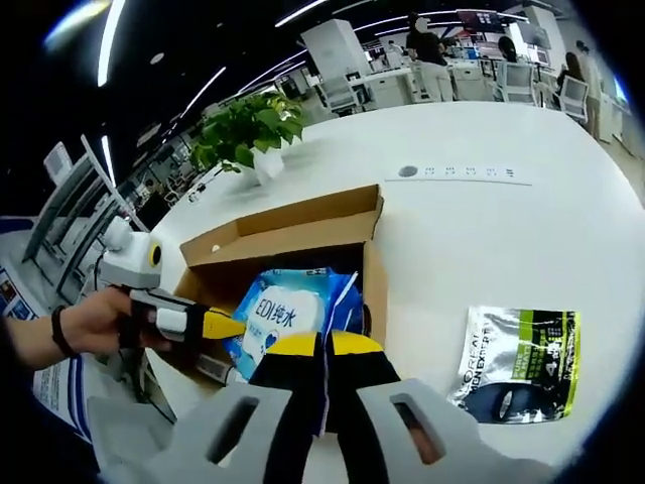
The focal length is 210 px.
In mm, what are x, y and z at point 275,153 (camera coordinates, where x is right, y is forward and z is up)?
(-156, 646, 277)

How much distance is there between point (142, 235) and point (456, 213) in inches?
16.23

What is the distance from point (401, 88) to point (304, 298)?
3180mm

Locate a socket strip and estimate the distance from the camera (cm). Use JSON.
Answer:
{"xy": [465, 173], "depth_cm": 31.4}

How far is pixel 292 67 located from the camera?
4327 mm

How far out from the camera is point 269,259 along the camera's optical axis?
237 millimetres

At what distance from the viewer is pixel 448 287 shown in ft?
0.673

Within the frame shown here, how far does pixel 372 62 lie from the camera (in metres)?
3.749

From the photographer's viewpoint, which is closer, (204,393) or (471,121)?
(204,393)

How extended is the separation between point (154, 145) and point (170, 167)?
3.011 ft

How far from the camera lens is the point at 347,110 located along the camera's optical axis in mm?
2881

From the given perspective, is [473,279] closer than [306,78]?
Yes

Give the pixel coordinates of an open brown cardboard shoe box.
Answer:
(291,231)

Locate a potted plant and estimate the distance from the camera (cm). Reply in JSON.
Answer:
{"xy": [252, 131], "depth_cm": 52.0}

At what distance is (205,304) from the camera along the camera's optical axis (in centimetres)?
30.8

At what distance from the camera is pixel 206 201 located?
88.6 centimetres

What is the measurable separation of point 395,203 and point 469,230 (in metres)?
0.135

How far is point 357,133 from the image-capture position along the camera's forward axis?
0.658m

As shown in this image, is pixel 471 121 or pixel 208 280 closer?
pixel 208 280

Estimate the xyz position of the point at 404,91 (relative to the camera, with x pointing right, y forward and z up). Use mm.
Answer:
(1153, 2326, 2088)
